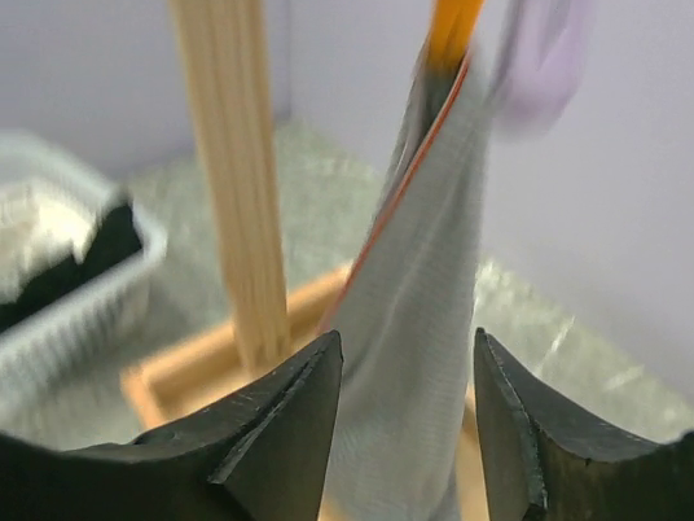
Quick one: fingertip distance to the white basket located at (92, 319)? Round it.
~16 inches

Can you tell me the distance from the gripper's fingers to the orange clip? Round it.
~4 inches

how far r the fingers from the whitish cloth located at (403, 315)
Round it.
~5 inches

